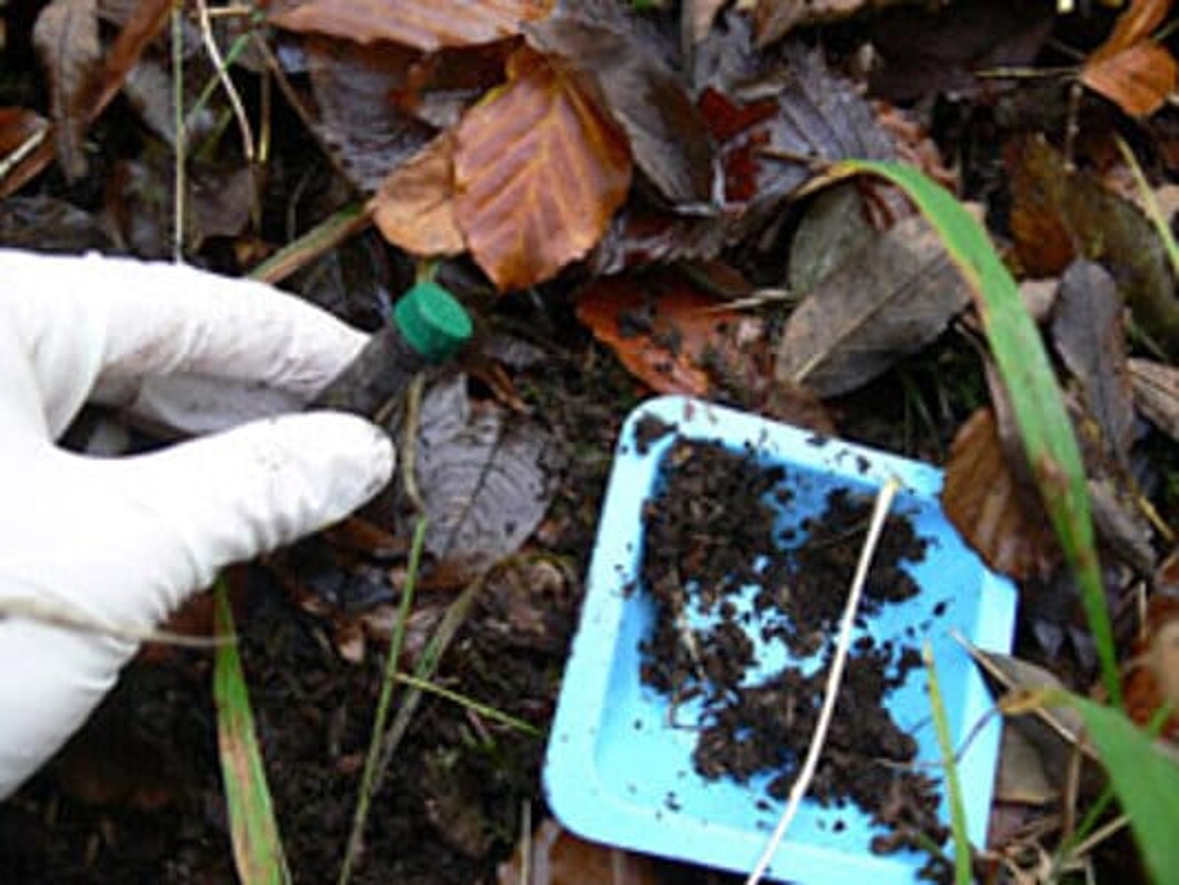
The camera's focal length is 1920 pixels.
Of the surface at 492,315 and the surface at 7,724, which is a longer way from the camera?
=> The surface at 492,315.
Let me check the distance from the brown beech leaf near 536,173 to the surface at 465,448.
=> 6.3 cm.
Is the surface at 861,363 in excess of 60 cm from the lens?
=> No.
Give the depth of the green bottle cap relative to the camera.
=> 37.8 cm.
Compute the depth of the brown beech leaf near 536,173 in camera coordinates.
=> 41.9 cm.
How far is the surface at 492,315 away from the green bottle cap near 432,321?
=> 6.3 cm.
